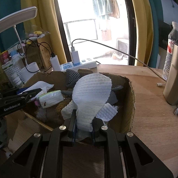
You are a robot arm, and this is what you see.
> From where this photo was taken, how far away is the spot at <72, 22>?
[A] 1.37m [B] 0.33m [C] 0.16m [D] 0.67m
[A] 1.37m
> Depth of the spot at <75, 99> from the viewer?
[A] 0.10m [B] 0.06m [C] 0.19m [D] 0.03m
[A] 0.10m
> I want to know how far the spot at <25, 115> is from the camera.
[A] 0.61m [B] 0.19m [C] 0.34m
[B] 0.19m
